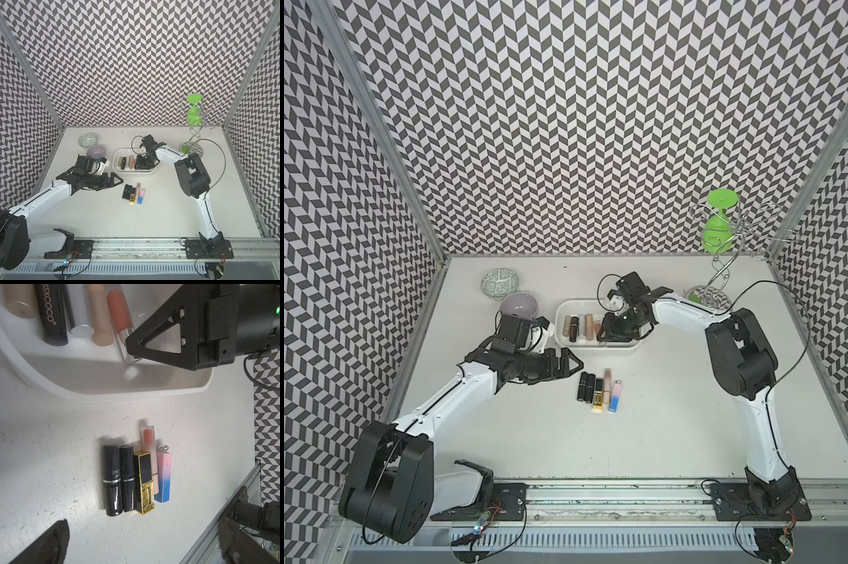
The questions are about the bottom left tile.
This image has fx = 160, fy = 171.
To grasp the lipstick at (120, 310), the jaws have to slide left.
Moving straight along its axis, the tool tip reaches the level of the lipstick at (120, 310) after 150 mm.
